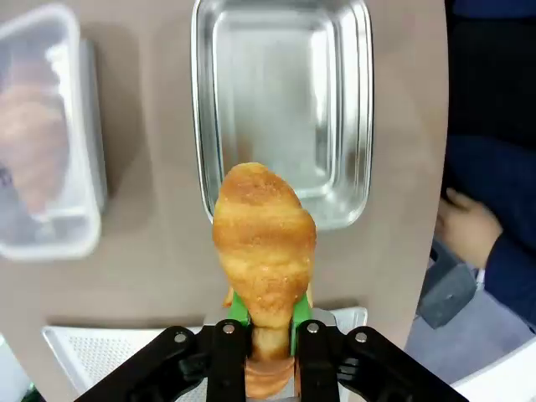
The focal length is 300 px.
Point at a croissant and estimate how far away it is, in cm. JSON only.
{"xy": [263, 230], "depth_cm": 11.2}
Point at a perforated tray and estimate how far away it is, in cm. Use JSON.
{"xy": [88, 353], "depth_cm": 31.4}
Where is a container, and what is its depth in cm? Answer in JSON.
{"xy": [281, 67], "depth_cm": 24.2}
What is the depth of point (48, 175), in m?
0.229
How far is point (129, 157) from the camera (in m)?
0.248
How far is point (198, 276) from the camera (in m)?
0.296
